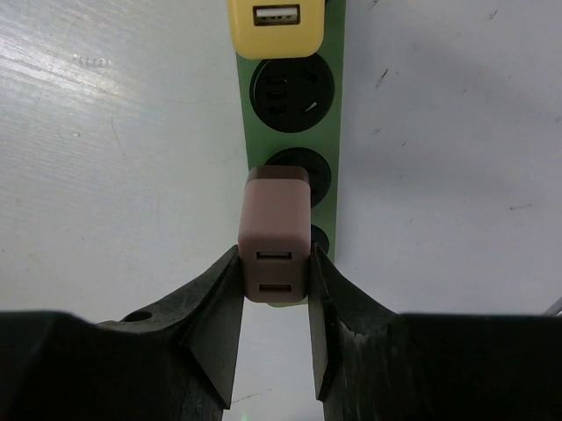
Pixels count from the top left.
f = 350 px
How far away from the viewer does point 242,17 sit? 8.7 cm
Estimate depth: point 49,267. 21.7 cm
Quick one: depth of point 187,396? 6.8 cm
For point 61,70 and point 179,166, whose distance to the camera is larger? point 179,166
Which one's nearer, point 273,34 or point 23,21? point 273,34
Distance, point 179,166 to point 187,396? 14.3 cm
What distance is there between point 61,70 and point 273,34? 12.1 cm
